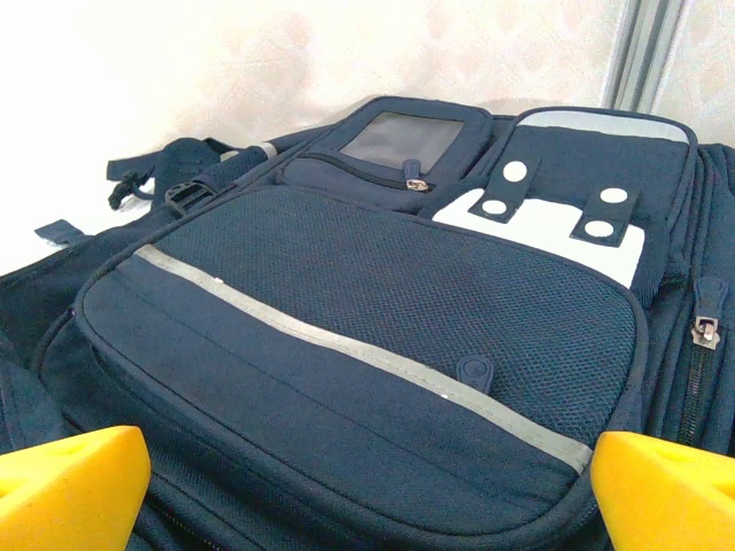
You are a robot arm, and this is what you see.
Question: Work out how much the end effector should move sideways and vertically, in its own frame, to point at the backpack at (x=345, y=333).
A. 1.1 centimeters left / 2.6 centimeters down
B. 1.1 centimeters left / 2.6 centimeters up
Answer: A. 1.1 centimeters left / 2.6 centimeters down

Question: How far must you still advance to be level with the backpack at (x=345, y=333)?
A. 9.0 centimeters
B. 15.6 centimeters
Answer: A. 9.0 centimeters

